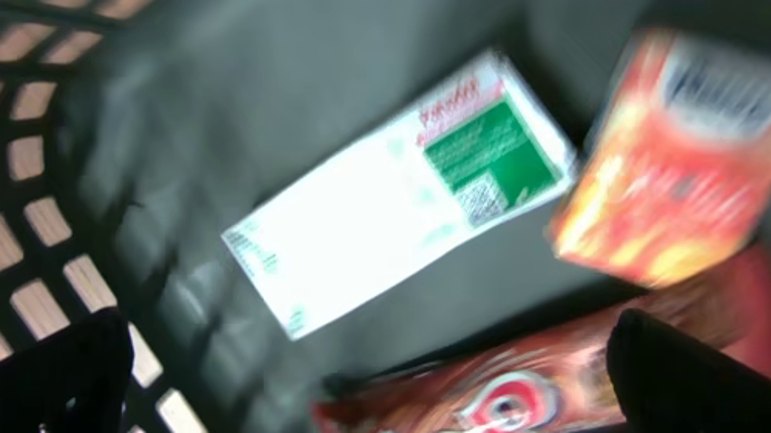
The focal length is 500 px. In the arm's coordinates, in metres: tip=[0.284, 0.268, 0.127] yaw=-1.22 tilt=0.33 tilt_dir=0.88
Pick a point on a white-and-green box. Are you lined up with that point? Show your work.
White-and-green box: pixel (401, 190)
Where the gripper would land: (402, 214)
Offset right in the picture: about -0.001 m
Offset up in the picture: about 0.008 m
Picture right, in the arm's axes = (cos(yaw), sin(yaw)) = (cos(-1.22), sin(-1.22)) = (0.344, -0.939)
Picture up, in the arm's axes = (-sin(yaw), cos(yaw)) = (0.939, 0.344)
Move = offset right * picture right + offset up * picture up = -0.001 * (0.344, -0.939) + 0.008 * (0.939, 0.344) = (0.007, 0.004) m
Goal = tip + move = (0.284, 0.268) + (0.007, 0.004) = (0.291, 0.272) m
Distance to move = sqrt(0.007^2 + 0.004^2) = 0.008 m
Lined up (within 0.02 m)? 0.008 < 0.02, so yes
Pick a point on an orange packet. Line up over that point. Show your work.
Orange packet: pixel (686, 148)
Where the gripper would land: (402, 214)
Offset right in the picture: about 0.086 m
Offset up in the picture: about 0.027 m
Picture right, in the arm's axes = (cos(yaw), sin(yaw)) = (cos(-1.22), sin(-1.22)) = (0.344, -0.939)
Picture up, in the arm's axes = (-sin(yaw), cos(yaw)) = (0.939, 0.344)
Move = offset right * picture right + offset up * picture up = 0.086 * (0.344, -0.939) + 0.027 * (0.939, 0.344) = (0.055, -0.071) m
Goal = tip + move = (0.284, 0.268) + (0.055, -0.071) = (0.339, 0.197) m
Distance to move = sqrt(0.055^2 + (-0.071)^2) = 0.090 m
Lined up before the move (within 0.02 m)? 0.090 >= 0.02, so no
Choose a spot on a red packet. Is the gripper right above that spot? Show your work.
Red packet: pixel (532, 381)
Where the gripper would land: (402, 214)
Offset right in the picture: about 0.047 m
Offset up in the picture: about -0.058 m
Picture right, in the arm's axes = (cos(yaw), sin(yaw)) = (cos(-1.22), sin(-1.22)) = (0.344, -0.939)
Picture up, in the arm's axes = (-sin(yaw), cos(yaw)) = (0.939, 0.344)
Move = offset right * picture right + offset up * picture up = 0.047 * (0.344, -0.939) + (-0.058) * (0.939, 0.344) = (-0.038, -0.064) m
Goal = tip + move = (0.284, 0.268) + (-0.038, -0.064) = (0.246, 0.204) m
Distance to move = sqrt((-0.038)^2 + (-0.064)^2) = 0.074 m
Lined up (within 0.02 m)? 0.074 >= 0.02, so no
